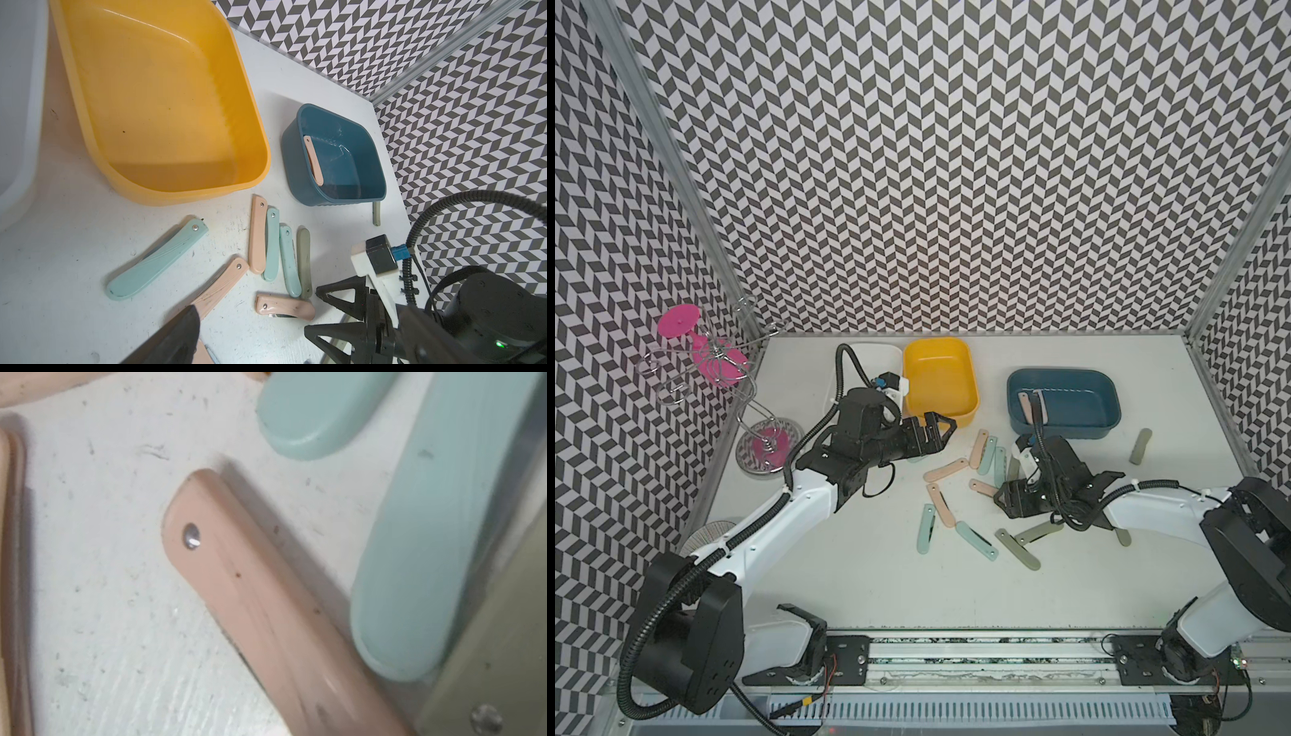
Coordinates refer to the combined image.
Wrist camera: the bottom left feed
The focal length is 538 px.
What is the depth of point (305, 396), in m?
0.114
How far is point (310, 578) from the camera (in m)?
0.116
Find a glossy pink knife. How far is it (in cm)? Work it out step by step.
Location: (320, 698)
Edges: (279, 713), (362, 662)
Size in the image = √((362 - 279)² + (713 - 662)²) = 97 px
Actual size ≈ 2.0 cm
Depth = focal length · actual size / size in the image = 538 · 2.0 / 97 = 11.1 cm
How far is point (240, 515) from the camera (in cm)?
12.2
